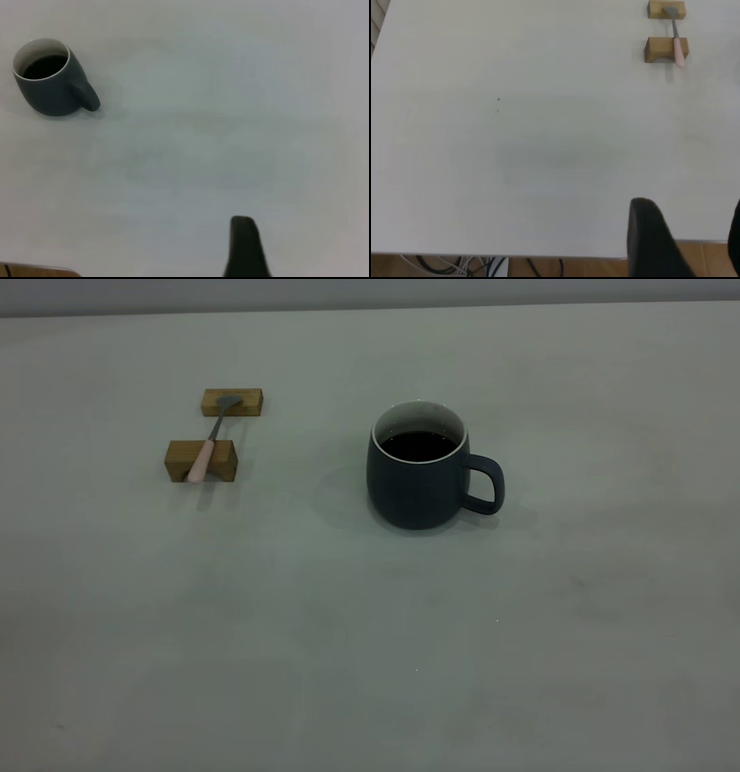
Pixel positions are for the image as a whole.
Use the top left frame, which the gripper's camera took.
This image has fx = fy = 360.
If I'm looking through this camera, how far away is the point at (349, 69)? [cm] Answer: Approximately 62.1 centimetres.
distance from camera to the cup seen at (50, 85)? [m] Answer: 0.502 metres.
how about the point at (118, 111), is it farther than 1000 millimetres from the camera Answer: No.
